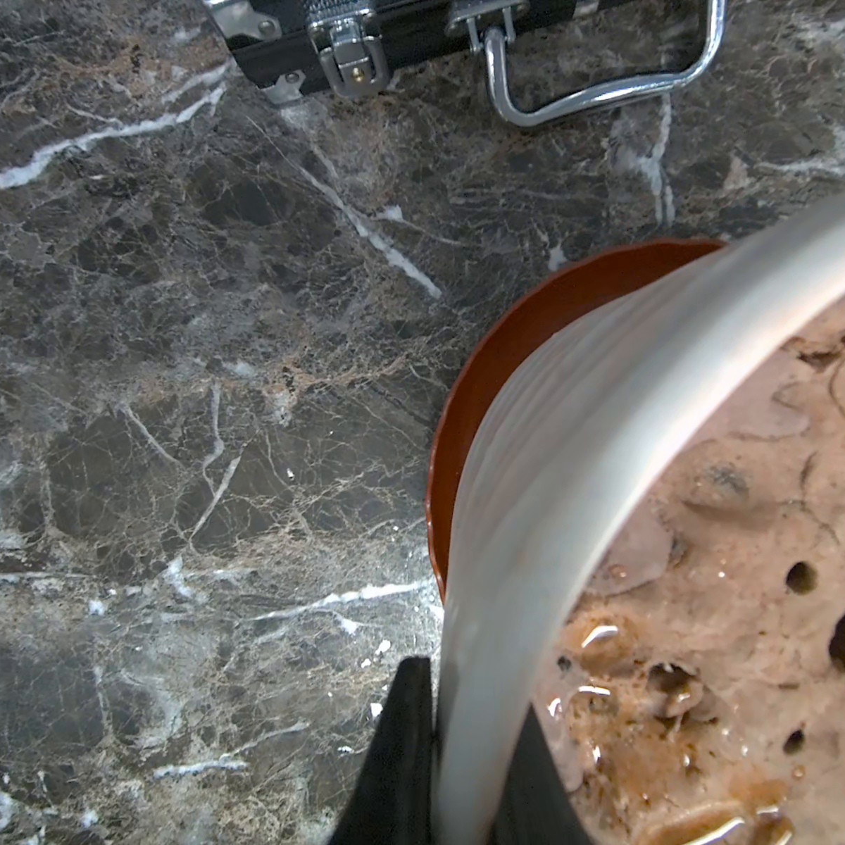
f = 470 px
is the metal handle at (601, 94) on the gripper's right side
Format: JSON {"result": true}
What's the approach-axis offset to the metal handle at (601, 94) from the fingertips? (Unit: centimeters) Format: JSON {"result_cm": 18.2}
